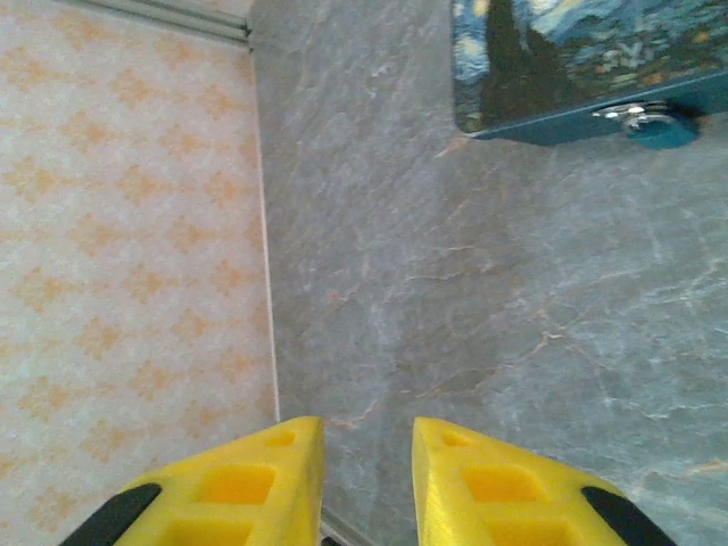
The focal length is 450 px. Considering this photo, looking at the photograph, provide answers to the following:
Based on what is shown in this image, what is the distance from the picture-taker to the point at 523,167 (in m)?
0.30

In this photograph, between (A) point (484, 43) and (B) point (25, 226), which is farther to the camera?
(B) point (25, 226)

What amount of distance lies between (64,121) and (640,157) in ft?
2.22

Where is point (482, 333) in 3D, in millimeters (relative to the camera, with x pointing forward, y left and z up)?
(343, -88, -50)

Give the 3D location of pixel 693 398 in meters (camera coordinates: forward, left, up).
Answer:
(0.232, -0.171, -0.068)

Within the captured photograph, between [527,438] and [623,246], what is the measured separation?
151mm

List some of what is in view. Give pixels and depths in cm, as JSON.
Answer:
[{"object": "padlock", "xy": [654, 125], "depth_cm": 21.3}]

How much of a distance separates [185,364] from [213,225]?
0.720ft

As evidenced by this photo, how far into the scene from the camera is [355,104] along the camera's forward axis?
458mm

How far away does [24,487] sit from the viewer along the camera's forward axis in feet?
1.82

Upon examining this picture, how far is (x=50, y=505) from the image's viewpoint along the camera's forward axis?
571 millimetres

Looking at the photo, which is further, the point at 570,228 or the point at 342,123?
the point at 342,123

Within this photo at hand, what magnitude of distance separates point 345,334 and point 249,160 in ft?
1.30

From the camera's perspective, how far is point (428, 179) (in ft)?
1.25

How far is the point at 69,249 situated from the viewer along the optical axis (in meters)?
0.59

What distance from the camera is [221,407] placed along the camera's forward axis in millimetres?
704

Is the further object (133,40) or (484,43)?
(133,40)

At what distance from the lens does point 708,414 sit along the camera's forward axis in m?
0.23
